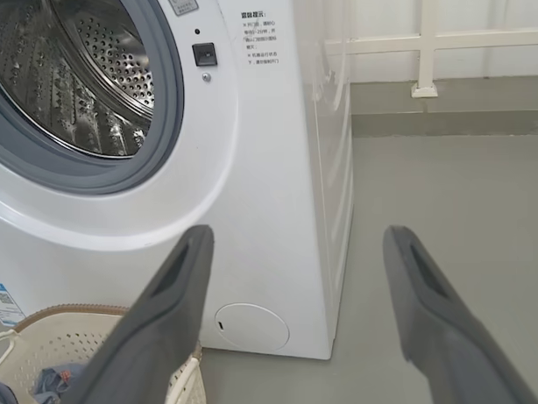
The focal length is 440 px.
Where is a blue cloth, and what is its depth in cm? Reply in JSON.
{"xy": [53, 382], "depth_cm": 57.7}
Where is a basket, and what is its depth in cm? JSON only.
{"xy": [57, 336], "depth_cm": 59.6}
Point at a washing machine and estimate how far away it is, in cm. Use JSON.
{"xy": [37, 30], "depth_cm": 74.0}
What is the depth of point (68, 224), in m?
0.571
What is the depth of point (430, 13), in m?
1.073
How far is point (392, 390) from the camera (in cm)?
56.0
